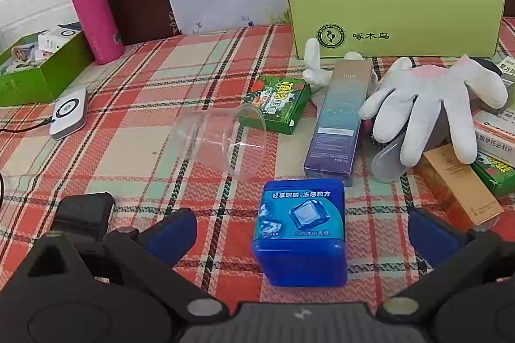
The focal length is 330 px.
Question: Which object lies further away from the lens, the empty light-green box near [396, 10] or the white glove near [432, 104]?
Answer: the empty light-green box

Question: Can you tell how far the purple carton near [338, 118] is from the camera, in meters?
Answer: approximately 0.302 meters

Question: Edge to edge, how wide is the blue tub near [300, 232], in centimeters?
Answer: approximately 5.4 centimeters

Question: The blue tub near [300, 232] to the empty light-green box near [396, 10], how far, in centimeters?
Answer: approximately 30.3 centimeters

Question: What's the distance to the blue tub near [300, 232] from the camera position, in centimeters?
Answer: approximately 18.6 centimeters

